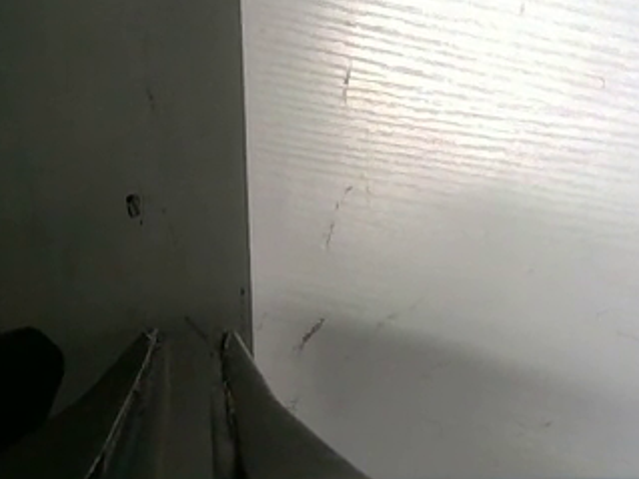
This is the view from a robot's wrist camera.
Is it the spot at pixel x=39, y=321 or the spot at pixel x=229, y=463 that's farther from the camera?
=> spot at pixel x=39, y=321
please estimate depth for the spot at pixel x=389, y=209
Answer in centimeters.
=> 24.4
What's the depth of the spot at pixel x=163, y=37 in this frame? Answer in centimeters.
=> 19.1
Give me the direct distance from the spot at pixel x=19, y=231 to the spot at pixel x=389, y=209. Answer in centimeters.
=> 14.0
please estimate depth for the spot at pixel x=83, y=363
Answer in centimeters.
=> 14.3
